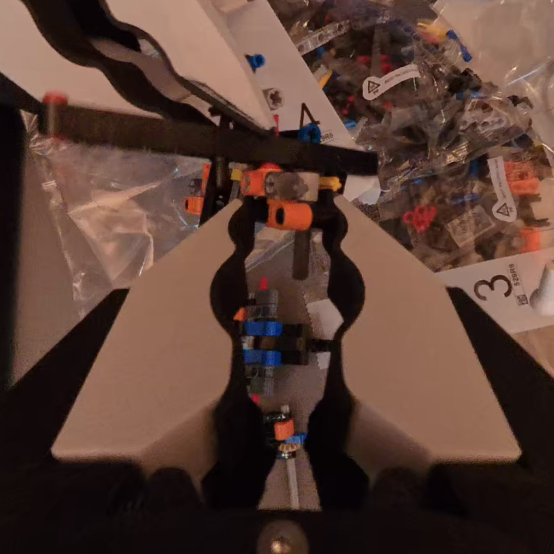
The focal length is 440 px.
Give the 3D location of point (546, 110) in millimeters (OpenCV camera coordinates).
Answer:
(165, -103, 257)

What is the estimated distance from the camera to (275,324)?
0.853ft

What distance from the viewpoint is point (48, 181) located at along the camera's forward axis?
32.2cm

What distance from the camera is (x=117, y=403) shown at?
0.07 m

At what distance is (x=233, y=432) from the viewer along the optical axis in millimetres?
76

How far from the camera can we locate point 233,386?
75 mm

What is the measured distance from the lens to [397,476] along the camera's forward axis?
0.202ft

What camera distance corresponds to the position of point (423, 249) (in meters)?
0.26

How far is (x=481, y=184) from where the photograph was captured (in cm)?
25.1

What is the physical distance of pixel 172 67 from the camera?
115 mm
